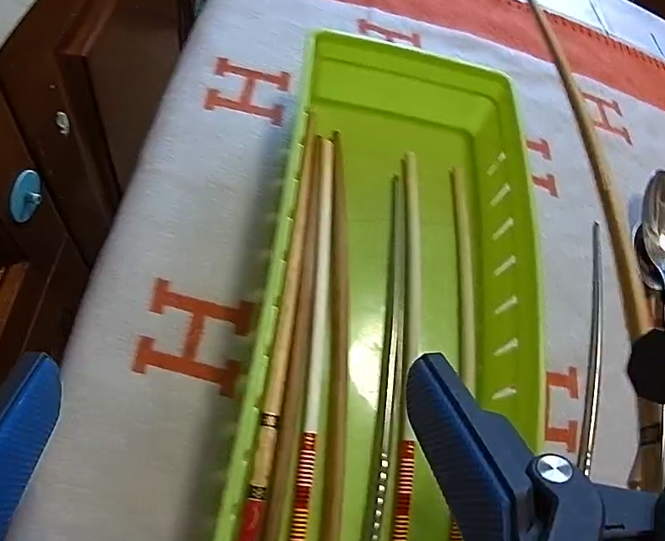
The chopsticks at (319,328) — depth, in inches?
9

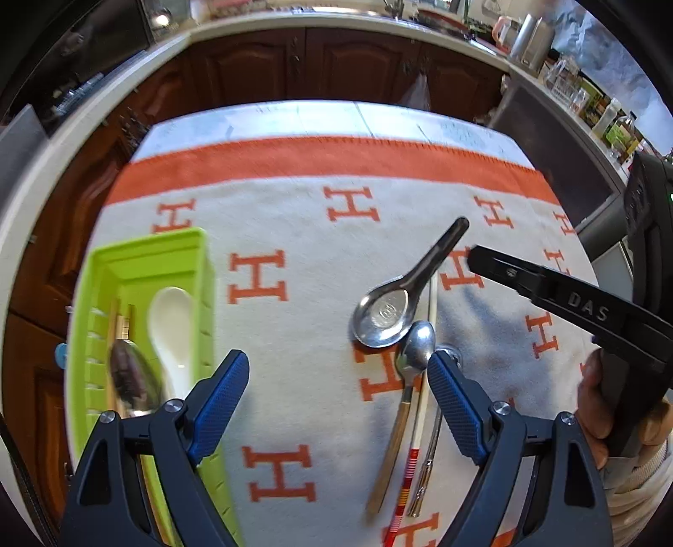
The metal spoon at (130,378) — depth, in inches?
5

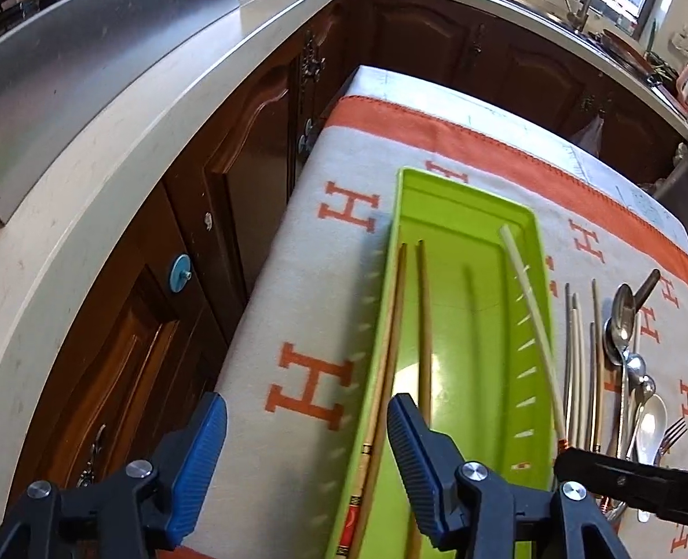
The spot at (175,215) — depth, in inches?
11

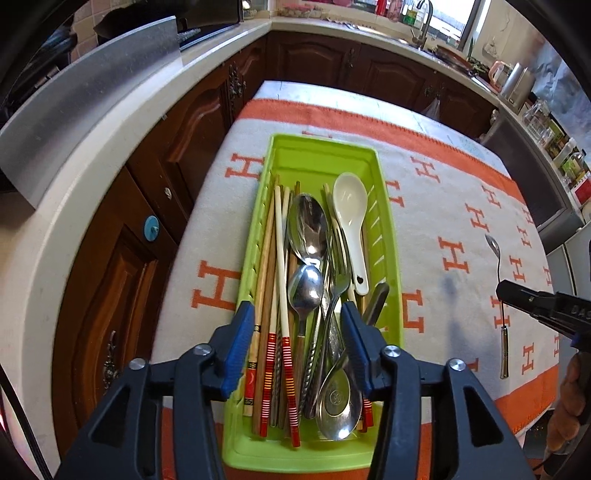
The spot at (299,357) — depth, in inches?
6

